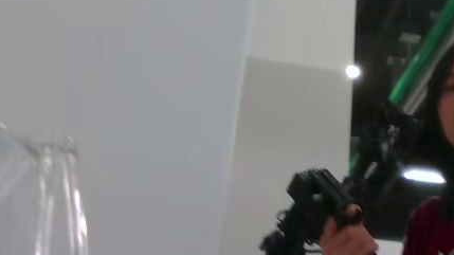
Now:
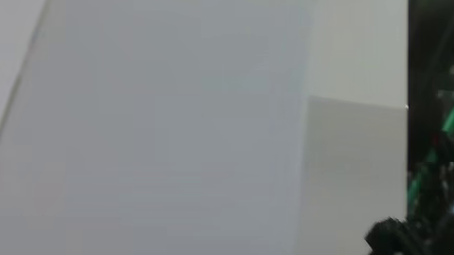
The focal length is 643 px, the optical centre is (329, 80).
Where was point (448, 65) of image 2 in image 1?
[398, 31]
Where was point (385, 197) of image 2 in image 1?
[328, 160]
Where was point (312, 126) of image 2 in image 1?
[257, 88]
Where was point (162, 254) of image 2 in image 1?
[86, 211]
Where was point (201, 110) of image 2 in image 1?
[132, 66]
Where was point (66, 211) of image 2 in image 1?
out of view
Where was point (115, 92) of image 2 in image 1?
[40, 44]
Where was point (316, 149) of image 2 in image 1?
[260, 111]
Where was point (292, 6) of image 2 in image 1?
out of view
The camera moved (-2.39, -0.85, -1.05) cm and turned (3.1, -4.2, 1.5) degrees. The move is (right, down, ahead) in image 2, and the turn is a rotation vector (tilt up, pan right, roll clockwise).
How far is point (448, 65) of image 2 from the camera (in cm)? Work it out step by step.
In image 1: (398, 31)
Lens distortion: small
With the camera's turn undone = (398, 31) rotated by (-3.1, 4.2, -1.5) degrees = (445, 63)
Shift in x = 445 - 448 = -3 px, too small to triangulate
Estimated depth ≈ 543.7 cm
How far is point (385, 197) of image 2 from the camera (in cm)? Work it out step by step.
In image 1: (328, 160)
Lens distortion: small
With the camera's turn undone = (328, 160) rotated by (-3.1, 4.2, -1.5) degrees = (378, 195)
Shift in x = 378 - 385 = -7 px, too small to triangulate
Estimated depth ≈ 201.4 cm
